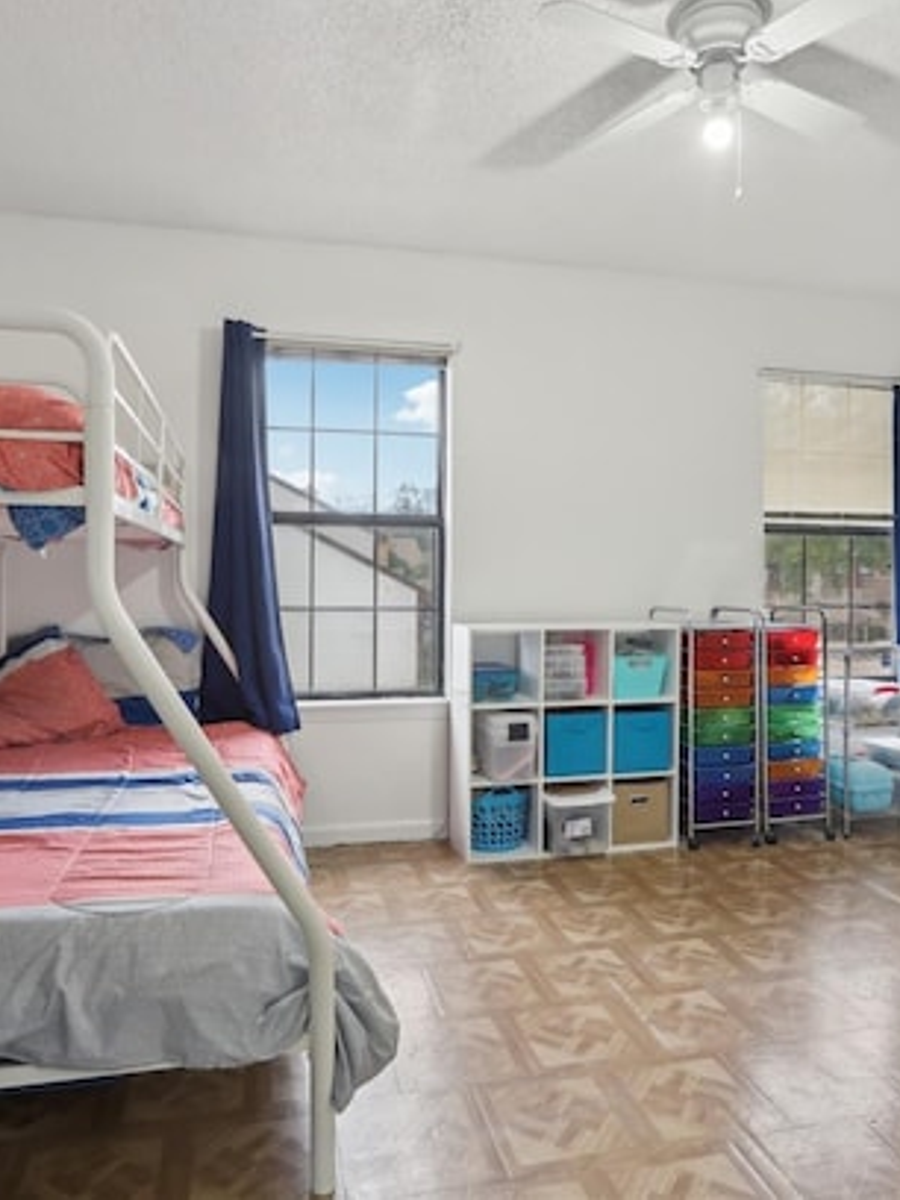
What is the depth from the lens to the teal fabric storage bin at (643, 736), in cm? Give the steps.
Edge pixels: (645, 706), (645, 774)
Physical size across the line of sight ≈ 28.5 cm
Size in the image = 774 − 706 = 68 px
Focal length ≈ 920 px
Distance = focal length × physical size / size in the image = 920 × 28.5 / 68 = 385.6 cm
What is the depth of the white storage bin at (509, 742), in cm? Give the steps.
Edge pixels: (505, 711), (505, 783)
Physical size across the line of sight ≈ 29.1 cm
Size in the image = 783 − 711 = 72 px
Distance = focal length × physical size / size in the image = 920 × 29.1 / 72 = 371.8 cm
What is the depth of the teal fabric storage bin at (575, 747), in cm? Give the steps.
Edge pixels: (575, 708), (575, 777)
Physical size across the line of sight ≈ 28.8 cm
Size in the image = 777 − 708 = 69 px
Distance = focal length × physical size / size in the image = 920 × 28.8 / 69 = 384.0 cm
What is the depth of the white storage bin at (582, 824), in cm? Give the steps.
Edge pixels: (543, 819), (611, 819)
Physical size across the line of sight ≈ 27.9 cm
Size in the image = 611 − 543 = 68 px
Distance = focal length × physical size / size in the image = 920 × 27.9 / 68 = 377.5 cm
